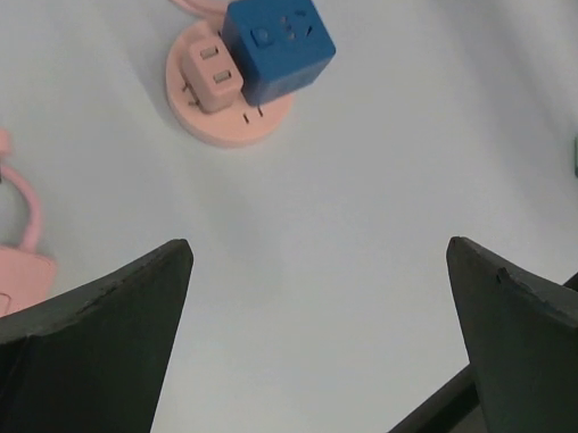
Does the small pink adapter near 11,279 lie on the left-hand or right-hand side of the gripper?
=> Left.
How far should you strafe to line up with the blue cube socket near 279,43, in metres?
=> 0.026 metres to the left, approximately.
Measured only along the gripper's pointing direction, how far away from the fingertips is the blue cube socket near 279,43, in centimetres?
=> 18.5 centimetres along the approach axis.
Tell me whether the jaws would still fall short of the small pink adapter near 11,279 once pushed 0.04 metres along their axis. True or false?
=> True.
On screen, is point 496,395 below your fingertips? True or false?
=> True.
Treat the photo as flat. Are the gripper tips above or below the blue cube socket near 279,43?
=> The gripper tips appear below the blue cube socket near 279,43 in the photo.
